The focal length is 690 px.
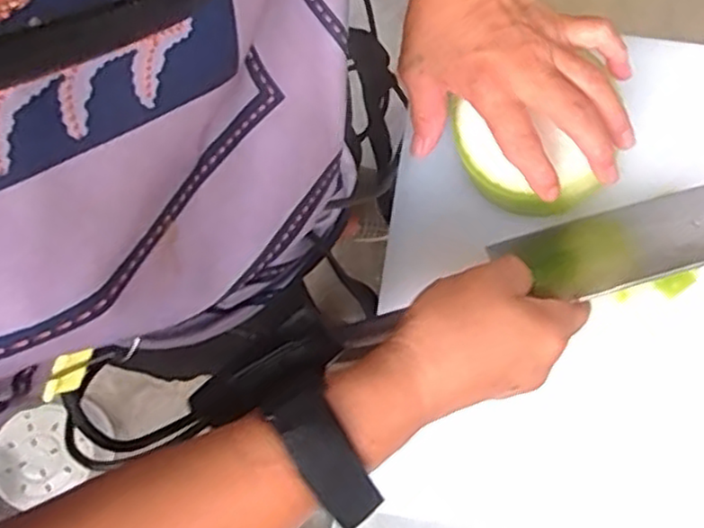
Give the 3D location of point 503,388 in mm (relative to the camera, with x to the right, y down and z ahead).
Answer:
(75, 59, 333)

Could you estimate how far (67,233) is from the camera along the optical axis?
0.676ft

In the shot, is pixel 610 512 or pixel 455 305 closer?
pixel 455 305

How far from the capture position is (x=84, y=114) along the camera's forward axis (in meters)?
0.20

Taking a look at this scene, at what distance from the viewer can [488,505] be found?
42.8 cm

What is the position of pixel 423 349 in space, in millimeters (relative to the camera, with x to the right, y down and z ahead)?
(34, 37, 310)

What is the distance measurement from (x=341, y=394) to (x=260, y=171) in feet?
0.32

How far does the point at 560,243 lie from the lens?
425 mm

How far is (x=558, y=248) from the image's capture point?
41.9 centimetres

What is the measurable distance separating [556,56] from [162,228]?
0.23 metres

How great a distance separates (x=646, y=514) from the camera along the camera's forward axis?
0.42 metres

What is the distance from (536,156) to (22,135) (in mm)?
257

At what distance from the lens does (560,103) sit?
0.36 m

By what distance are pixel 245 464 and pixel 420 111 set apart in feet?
0.72

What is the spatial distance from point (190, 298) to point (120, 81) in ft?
0.26

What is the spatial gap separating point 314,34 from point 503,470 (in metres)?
0.29

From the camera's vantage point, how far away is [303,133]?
0.30 meters

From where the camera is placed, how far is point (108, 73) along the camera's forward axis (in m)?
0.21

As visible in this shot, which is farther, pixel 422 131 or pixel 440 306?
pixel 422 131

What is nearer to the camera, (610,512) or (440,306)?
(440,306)

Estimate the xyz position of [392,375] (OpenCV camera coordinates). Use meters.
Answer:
(0.020, 0.047, 0.304)
